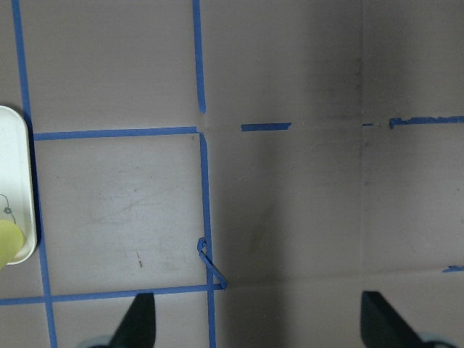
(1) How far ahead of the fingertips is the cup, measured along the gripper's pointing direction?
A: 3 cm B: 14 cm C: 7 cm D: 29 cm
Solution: D
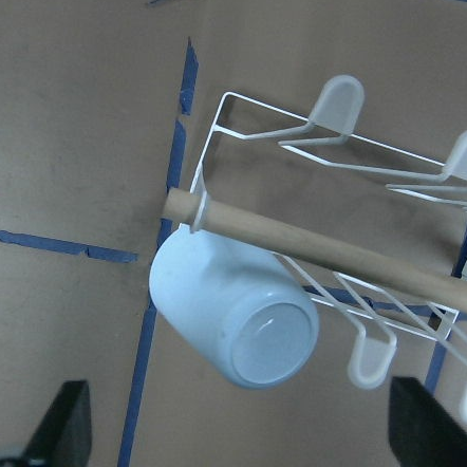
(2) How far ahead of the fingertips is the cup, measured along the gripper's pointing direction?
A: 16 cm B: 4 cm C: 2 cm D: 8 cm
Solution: D
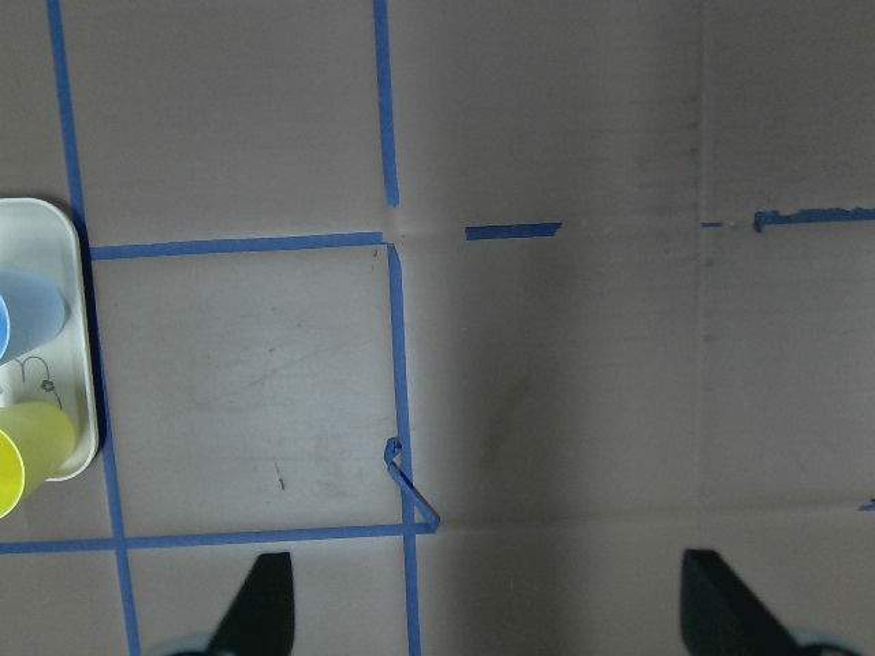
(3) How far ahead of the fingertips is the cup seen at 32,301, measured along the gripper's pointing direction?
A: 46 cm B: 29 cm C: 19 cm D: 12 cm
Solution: B
